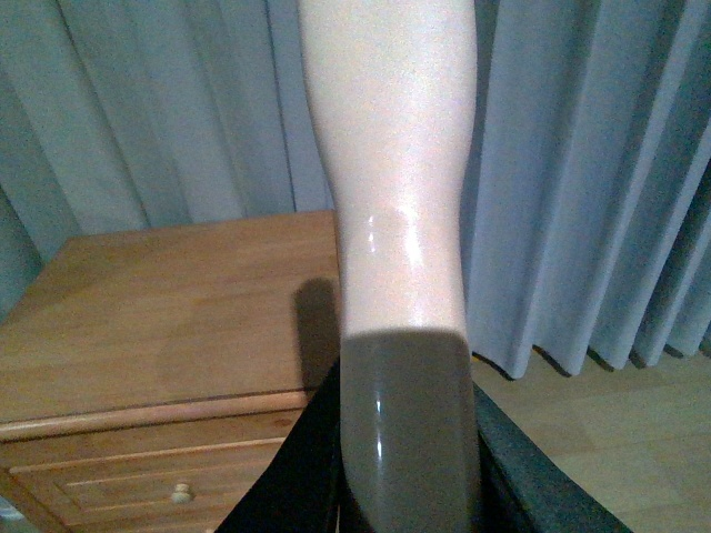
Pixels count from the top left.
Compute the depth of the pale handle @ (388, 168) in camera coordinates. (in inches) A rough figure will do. Maybe 3 in.
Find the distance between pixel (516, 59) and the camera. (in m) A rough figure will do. Roughly 0.66 m.
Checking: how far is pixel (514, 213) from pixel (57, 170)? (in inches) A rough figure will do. I'd say 31 in.
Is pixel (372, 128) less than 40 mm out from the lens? No
